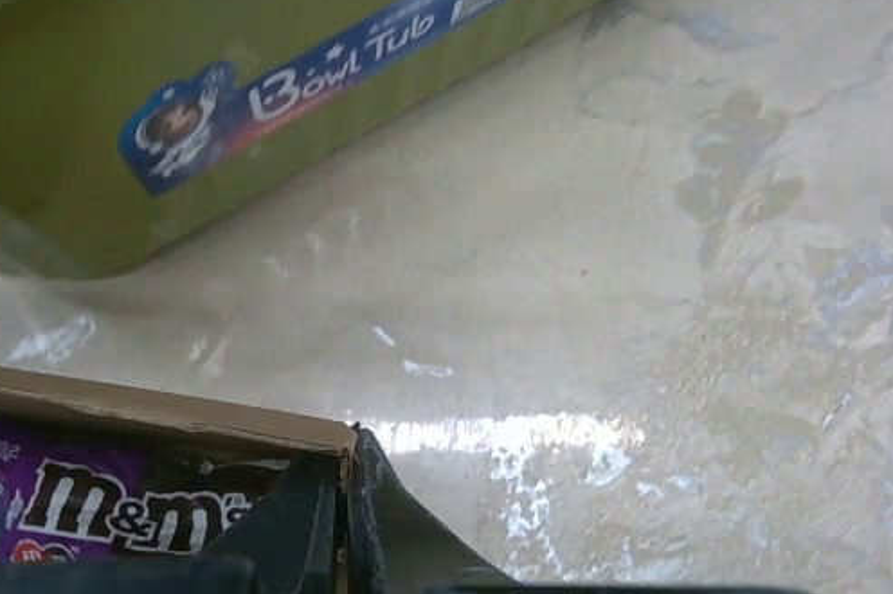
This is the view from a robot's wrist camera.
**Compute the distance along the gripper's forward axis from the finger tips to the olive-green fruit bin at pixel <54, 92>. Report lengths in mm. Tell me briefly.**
43 mm more.

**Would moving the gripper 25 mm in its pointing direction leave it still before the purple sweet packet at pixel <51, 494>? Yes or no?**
no

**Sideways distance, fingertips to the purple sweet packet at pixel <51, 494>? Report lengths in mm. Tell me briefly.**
Roughly 79 mm left.

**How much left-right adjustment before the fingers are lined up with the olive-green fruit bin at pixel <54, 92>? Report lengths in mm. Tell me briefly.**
Something like 55 mm left.

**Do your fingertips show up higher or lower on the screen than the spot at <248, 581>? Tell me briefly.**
In the frame, the fingertips appear higher than the spot at <248, 581>.

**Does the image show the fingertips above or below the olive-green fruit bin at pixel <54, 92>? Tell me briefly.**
In the image, the fingertips are below the olive-green fruit bin at pixel <54, 92>.

